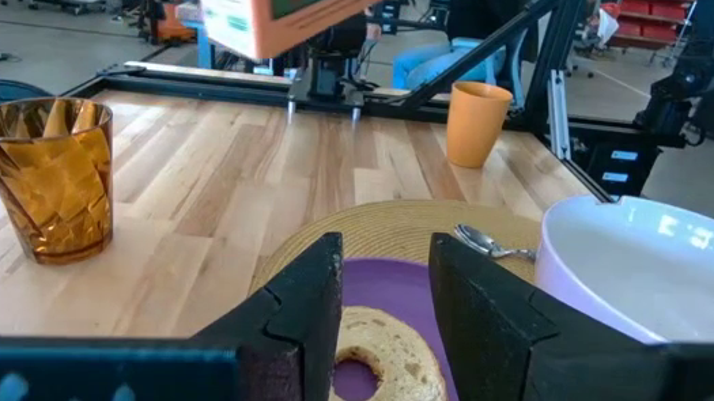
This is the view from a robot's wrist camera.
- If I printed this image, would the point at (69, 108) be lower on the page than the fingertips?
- No.
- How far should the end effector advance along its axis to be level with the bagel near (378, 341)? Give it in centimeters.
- Around 12.9 cm to go.
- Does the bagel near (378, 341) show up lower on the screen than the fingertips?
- Yes.
